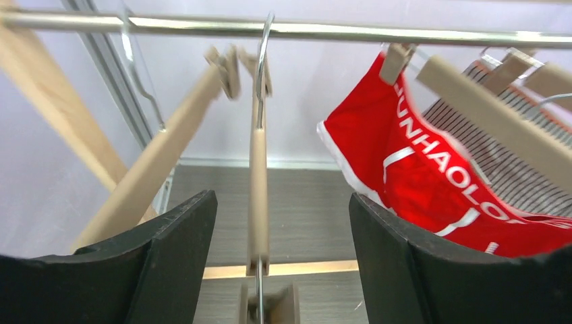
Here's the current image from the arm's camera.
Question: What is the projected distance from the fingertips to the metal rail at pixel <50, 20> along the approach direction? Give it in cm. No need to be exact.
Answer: 8 cm.

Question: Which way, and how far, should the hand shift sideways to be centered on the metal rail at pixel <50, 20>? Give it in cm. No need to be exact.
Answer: Left by 13 cm.

